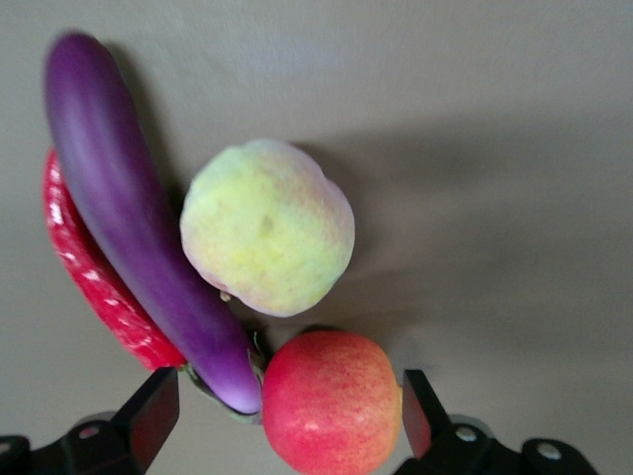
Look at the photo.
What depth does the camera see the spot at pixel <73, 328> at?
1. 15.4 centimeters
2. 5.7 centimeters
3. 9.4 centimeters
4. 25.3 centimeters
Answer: 4
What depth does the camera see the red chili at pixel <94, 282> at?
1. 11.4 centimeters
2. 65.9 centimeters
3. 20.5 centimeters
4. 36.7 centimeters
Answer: 3
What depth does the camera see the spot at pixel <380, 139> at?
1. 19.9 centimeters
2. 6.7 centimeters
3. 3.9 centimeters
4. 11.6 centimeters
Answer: 1
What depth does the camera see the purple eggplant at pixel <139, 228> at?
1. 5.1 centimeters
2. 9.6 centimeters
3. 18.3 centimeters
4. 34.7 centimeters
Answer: 3
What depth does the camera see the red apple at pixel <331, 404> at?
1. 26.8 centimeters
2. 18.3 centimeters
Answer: 2
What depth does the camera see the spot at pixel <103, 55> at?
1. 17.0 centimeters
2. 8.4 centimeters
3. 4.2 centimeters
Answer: 1
